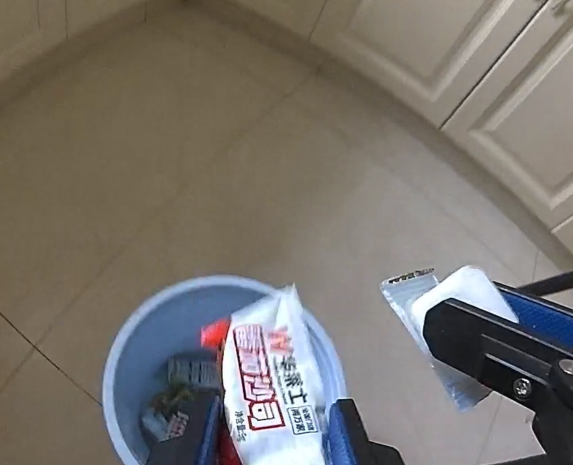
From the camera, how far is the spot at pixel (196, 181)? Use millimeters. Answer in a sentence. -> That's 901 mm.
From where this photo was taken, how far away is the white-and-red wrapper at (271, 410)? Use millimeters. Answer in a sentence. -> The camera is 113 mm from the white-and-red wrapper at (271, 410).
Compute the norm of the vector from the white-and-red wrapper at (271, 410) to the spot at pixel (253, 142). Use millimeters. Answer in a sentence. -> My estimate is 922 mm.
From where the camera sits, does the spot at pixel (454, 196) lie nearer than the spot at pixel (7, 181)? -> No
